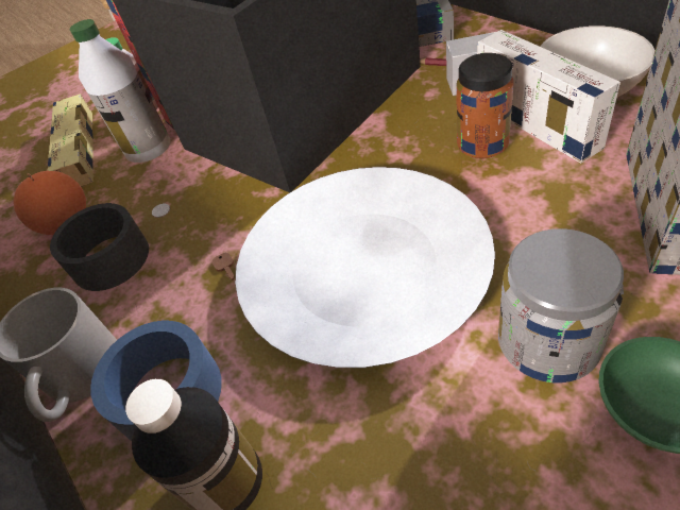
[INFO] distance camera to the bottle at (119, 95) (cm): 68
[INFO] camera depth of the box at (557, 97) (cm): 58
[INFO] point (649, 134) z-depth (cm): 52
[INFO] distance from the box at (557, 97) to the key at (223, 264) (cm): 40
